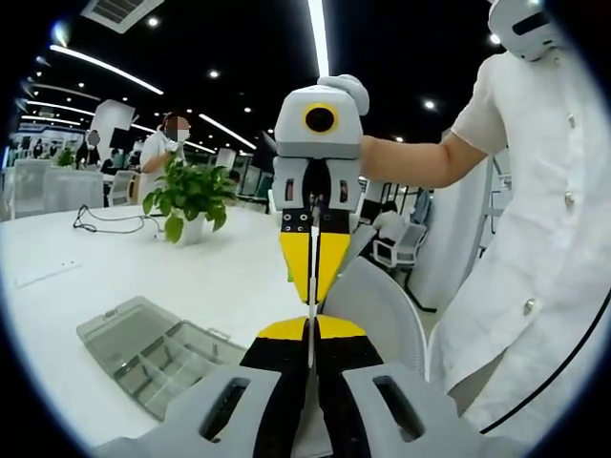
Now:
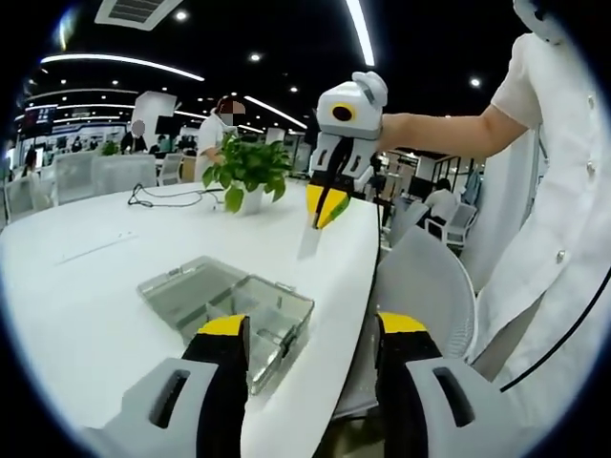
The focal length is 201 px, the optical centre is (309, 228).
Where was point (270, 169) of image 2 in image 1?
[210, 197]
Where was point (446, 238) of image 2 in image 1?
[396, 258]
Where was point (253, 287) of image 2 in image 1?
[187, 334]
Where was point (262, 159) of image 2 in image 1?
[202, 187]
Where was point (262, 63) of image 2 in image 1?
[220, 80]
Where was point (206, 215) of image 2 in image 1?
[147, 243]
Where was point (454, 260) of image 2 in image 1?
[403, 300]
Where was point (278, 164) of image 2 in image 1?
[219, 192]
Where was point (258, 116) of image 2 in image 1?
[210, 136]
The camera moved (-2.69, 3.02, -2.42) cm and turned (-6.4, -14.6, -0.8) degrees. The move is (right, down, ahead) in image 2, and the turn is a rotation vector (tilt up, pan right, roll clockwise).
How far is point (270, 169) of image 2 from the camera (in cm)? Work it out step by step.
Match in image 1: (210, 197)
Lens distortion: too large to triangulate
Estimated depth ≈ 66.7 cm
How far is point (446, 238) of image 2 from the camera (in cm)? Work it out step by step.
Match in image 1: (396, 258)
Lens distortion: too large to triangulate
Estimated depth ≈ 201.8 cm
